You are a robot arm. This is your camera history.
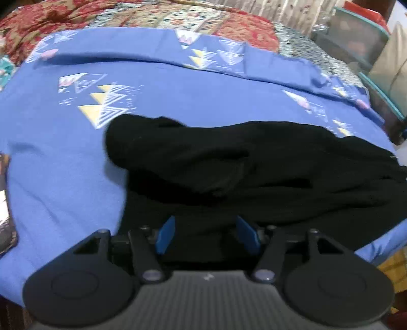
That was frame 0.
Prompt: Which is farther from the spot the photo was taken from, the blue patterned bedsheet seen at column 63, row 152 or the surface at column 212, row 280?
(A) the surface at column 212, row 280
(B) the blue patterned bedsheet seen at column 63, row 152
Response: (B)

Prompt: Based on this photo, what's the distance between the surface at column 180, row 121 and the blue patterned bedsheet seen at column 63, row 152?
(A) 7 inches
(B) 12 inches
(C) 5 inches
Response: (A)

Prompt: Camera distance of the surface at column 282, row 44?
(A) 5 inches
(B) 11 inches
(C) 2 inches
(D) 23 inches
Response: (D)

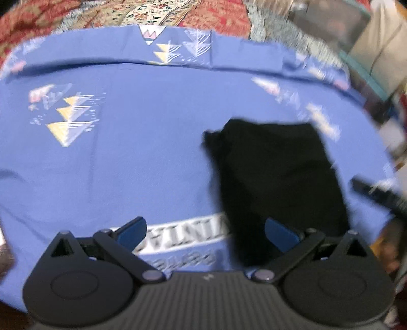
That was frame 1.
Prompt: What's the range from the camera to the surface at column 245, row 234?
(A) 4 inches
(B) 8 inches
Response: (B)

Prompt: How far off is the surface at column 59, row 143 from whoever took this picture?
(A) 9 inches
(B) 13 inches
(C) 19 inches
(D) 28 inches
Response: (A)

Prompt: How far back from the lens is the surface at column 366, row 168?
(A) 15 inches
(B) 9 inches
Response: (A)

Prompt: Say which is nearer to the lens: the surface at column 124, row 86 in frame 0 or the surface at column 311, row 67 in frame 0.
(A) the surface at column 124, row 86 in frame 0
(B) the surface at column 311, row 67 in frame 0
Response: (A)

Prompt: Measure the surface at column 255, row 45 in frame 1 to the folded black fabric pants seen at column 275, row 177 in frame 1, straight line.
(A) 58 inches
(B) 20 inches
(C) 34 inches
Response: (B)

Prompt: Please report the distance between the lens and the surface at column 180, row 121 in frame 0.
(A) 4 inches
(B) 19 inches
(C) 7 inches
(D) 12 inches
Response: (D)

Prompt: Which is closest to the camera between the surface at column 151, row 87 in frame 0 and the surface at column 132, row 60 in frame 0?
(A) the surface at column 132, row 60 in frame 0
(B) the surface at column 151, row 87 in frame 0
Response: (B)

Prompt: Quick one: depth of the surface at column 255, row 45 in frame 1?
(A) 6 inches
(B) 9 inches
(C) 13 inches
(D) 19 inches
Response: (D)

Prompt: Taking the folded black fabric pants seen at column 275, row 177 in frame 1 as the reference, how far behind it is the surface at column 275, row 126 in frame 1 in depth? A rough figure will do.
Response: 2 inches

